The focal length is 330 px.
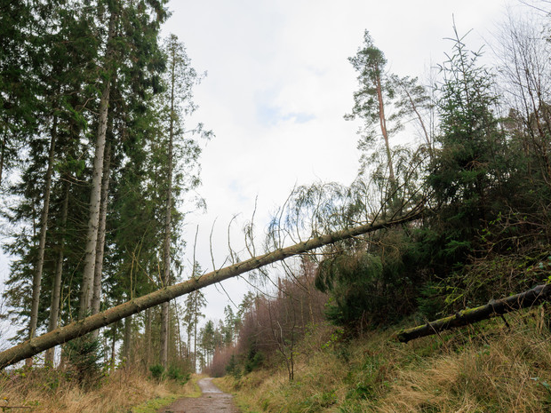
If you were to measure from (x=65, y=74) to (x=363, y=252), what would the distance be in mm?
9436

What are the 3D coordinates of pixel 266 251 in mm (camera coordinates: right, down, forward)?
(-163, 707, 5156)

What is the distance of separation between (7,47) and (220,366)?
4461cm

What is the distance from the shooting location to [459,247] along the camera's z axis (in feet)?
20.8

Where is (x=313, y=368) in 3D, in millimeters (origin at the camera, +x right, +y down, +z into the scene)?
(959, 4252, 8804)

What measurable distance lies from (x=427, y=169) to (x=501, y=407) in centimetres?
405

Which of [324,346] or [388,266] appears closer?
[388,266]

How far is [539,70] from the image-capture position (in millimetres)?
7341

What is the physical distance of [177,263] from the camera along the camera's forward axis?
1606cm

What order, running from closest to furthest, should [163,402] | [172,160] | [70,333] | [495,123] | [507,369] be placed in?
[507,369] → [70,333] → [495,123] → [163,402] → [172,160]

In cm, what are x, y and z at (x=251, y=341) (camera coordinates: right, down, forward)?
(-157, 861, 2102)

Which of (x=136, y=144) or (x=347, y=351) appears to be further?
(x=136, y=144)

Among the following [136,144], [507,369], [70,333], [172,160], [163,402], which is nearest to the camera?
[507,369]

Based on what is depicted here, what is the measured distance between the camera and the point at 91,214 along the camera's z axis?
28.3 ft

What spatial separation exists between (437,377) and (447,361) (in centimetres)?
31

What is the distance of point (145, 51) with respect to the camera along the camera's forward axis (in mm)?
10132

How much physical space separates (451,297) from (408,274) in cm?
193

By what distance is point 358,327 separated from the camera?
8.60 meters

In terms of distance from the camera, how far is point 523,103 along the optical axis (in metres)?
7.40

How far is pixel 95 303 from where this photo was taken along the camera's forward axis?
9560mm

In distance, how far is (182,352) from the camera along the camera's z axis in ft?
143

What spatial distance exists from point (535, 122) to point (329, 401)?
6.99 m

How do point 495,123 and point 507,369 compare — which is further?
point 495,123
